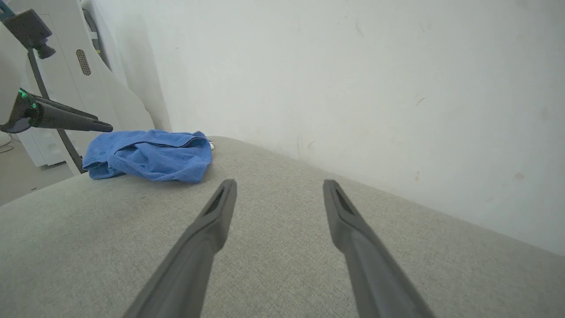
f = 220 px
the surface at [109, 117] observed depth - 0.86 m
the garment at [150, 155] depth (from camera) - 0.35 m
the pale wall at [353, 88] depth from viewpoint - 0.40 m
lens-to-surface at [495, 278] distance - 0.19 m
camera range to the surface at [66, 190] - 0.33 m
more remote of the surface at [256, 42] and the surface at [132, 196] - the surface at [256, 42]
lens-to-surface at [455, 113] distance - 0.31 m
